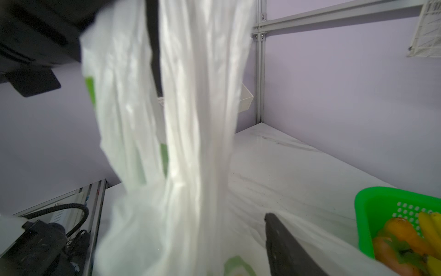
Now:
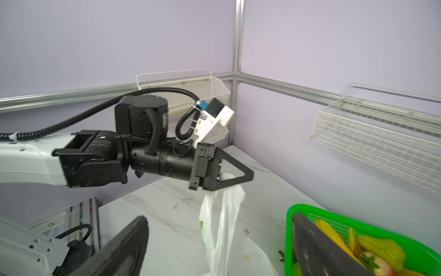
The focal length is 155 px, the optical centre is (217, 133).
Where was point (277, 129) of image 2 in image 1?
[324, 87]
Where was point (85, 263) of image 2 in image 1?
on the gripper
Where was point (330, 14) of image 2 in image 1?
out of view
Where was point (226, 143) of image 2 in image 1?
[252, 121]
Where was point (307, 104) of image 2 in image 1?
[381, 27]
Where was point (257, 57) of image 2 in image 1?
out of view
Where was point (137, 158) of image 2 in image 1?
moved
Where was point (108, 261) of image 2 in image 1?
on the gripper
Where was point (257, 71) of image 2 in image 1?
[290, 8]
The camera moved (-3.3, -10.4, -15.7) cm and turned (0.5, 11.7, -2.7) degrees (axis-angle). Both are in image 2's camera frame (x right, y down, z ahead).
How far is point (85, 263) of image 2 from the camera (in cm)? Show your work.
Same point in image 1: it moves with the camera, so can't triangulate
Estimated depth ≈ 6.1 cm
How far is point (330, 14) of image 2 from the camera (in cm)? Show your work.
Same point in image 1: out of view, so can't triangulate
Estimated depth ≈ 45.9 cm
